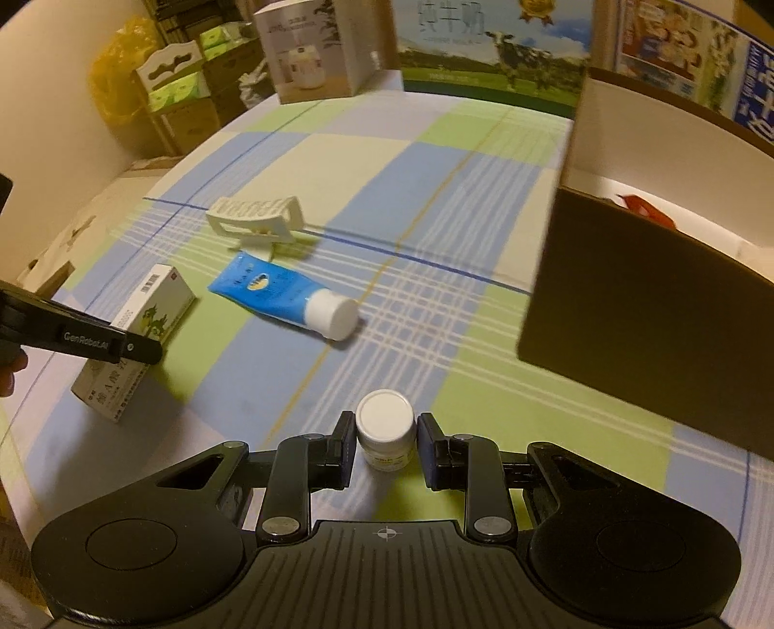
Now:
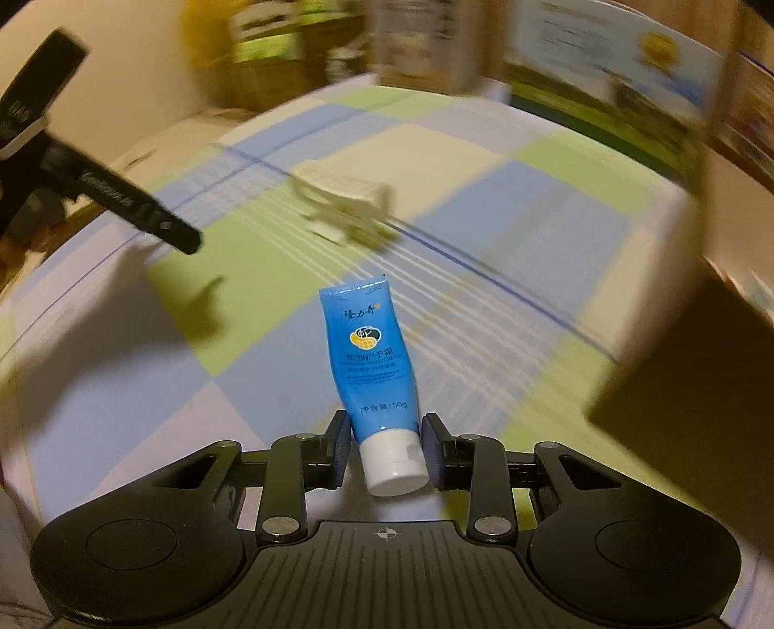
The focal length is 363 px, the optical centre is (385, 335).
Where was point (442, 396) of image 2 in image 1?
[382, 372]
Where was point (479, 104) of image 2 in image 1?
[378, 98]
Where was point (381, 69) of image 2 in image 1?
[281, 88]
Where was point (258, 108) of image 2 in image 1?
[181, 152]
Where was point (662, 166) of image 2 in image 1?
[566, 109]
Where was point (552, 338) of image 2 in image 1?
[472, 293]
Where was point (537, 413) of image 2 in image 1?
[470, 363]
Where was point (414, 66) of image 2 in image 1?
[311, 78]
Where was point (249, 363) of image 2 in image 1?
[212, 383]
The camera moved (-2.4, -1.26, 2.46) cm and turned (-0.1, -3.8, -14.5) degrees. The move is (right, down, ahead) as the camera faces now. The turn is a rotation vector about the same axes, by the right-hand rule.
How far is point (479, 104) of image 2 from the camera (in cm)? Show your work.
In image 1: (378, 98)
Lens distortion: too large to triangulate
Estimated depth: about 43.1 cm
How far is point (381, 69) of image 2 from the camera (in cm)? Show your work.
In image 1: (281, 88)
Lens distortion: too large to triangulate
Estimated depth: about 46.1 cm
